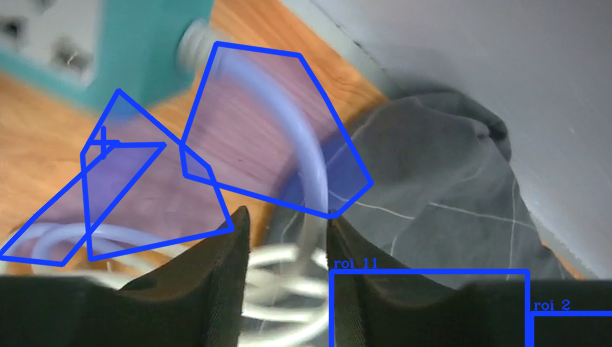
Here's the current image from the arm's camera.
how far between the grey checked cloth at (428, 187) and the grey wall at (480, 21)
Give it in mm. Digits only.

98

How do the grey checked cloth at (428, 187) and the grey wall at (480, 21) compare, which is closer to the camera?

grey wall

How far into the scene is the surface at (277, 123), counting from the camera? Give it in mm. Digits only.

235

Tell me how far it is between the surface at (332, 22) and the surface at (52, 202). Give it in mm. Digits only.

195

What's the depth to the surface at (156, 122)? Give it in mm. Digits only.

196

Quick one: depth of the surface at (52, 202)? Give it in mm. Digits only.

175

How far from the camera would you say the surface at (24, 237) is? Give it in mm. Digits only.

168

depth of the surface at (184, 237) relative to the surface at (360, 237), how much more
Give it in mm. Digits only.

98

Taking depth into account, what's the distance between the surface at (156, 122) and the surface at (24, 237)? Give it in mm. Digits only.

82

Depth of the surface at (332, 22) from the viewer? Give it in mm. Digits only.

251

